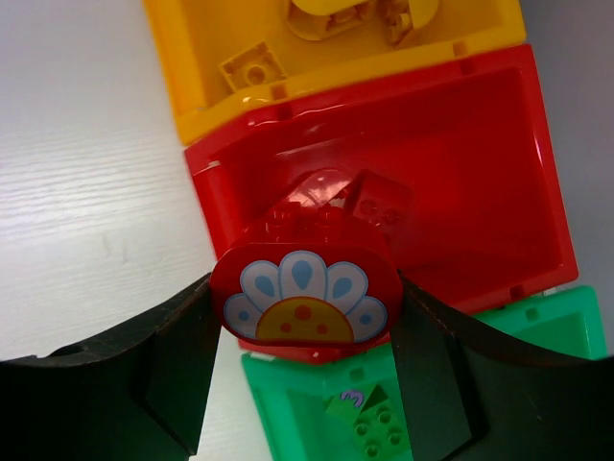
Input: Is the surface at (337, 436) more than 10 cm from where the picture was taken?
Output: yes
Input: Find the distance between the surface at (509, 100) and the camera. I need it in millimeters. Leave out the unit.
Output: 187
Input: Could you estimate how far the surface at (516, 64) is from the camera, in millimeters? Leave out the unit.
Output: 177
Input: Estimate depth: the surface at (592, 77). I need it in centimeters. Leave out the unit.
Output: 25.1
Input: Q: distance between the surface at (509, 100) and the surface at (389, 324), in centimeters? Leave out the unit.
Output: 15.3
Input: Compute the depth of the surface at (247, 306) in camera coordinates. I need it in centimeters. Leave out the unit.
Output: 11.6
